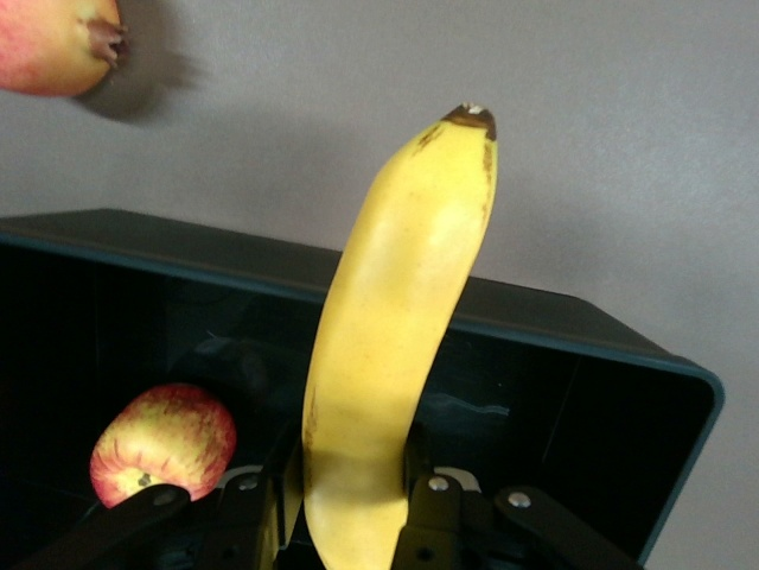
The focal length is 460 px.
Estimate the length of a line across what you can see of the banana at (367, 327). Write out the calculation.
Real span: about 3.4 cm
Endpoints: (322, 315), (437, 347)
Apparent span = sqrt((437 - 322)^2 + (347 - 315)^2) = 119 px
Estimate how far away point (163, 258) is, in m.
0.17
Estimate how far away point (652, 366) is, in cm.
16.2
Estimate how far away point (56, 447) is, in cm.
28.1
